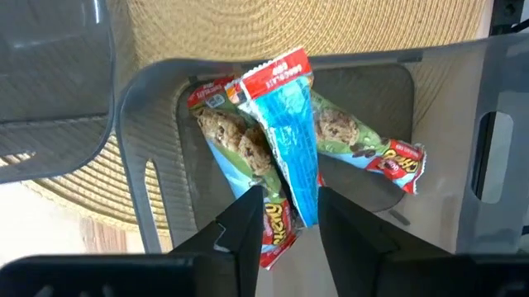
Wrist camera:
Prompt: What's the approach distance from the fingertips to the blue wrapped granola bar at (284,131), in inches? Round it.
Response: 1 in more.

